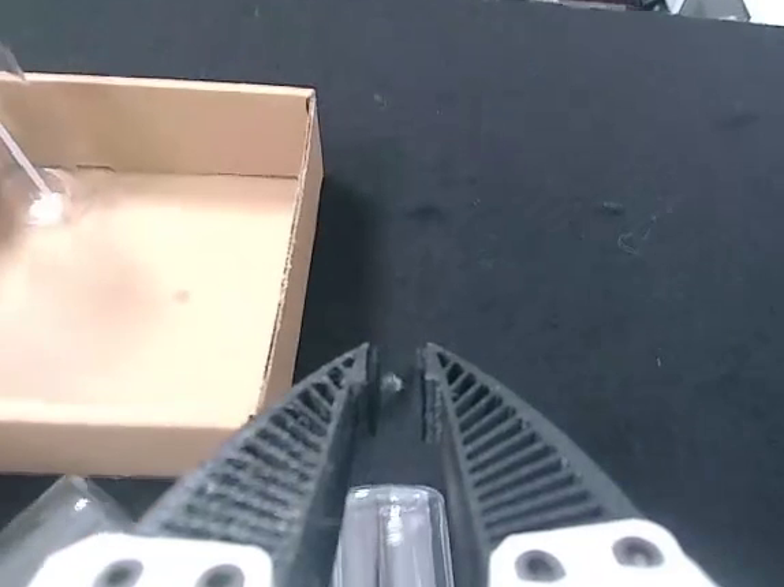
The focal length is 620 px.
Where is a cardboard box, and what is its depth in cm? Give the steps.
Position in the image: (150, 310)
Endpoints: (151, 474), (162, 81)
Size in the image = √((162 - 151)² + (474 - 81)²) = 393 px
Real size ≈ 15.6 cm
Depth = focal length × real size / size in the image = 620 × 15.6 / 393 = 24.6 cm
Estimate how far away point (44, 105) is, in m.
0.270
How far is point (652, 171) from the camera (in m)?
0.298
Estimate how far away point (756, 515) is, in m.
0.214
